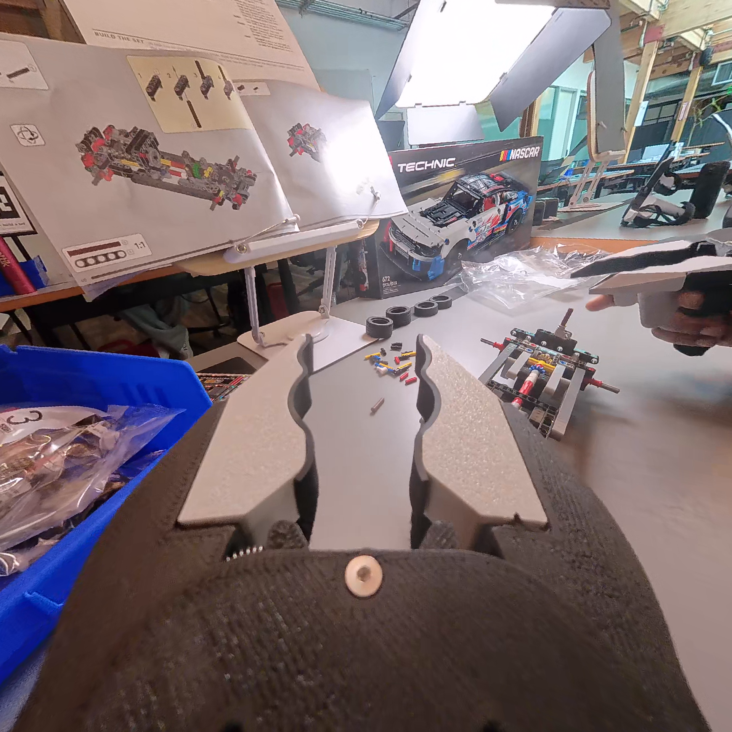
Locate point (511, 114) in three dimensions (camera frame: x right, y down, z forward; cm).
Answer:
(29.3, -50.8, 62.1)

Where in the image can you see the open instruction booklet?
[150,158]

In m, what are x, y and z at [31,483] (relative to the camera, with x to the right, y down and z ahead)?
(-0.220, 0.078, 0.203)

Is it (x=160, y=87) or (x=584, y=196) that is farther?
(x=584, y=196)

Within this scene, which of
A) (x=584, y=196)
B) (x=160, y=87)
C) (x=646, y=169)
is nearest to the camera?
(x=160, y=87)

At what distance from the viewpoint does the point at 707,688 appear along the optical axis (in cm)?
13.8

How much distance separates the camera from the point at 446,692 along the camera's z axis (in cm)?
3.9

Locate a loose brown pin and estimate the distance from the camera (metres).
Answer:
[377, 405], 0.338 metres

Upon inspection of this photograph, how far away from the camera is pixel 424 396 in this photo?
0.10m

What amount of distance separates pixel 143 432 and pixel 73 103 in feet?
0.99

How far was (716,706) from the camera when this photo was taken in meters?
0.13

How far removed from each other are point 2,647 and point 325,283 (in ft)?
1.62

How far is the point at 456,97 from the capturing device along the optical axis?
2.063 feet

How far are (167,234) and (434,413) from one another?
0.35m

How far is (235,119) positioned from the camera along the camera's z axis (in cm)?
35.1

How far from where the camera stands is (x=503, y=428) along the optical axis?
8.4 centimetres

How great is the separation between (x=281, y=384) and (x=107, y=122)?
367mm

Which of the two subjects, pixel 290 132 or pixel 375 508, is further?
pixel 290 132

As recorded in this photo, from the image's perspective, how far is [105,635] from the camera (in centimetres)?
4.7
